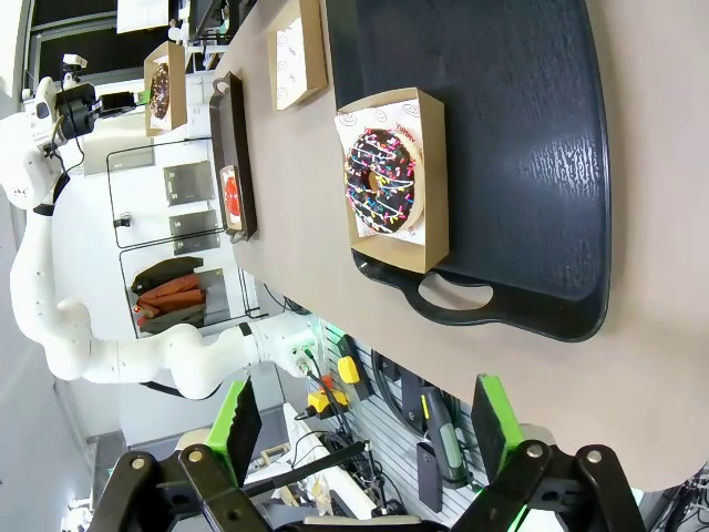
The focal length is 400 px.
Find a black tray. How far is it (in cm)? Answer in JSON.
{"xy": [511, 65], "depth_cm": 23.5}
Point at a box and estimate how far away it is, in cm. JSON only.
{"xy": [168, 54], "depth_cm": 47.0}
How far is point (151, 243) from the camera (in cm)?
375.7
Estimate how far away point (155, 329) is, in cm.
370.1
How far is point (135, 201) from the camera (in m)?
3.639
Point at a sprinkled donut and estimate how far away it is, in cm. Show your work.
Position in the image: (382, 165)
Opposite edges: (383, 130), (383, 233)
Apparent span = 233 - 130 = 103 px
True span: about 9.1 cm
Distance from the camera = focal length * true span / apparent span = 400 * 9.1 / 103 = 35.3 cm
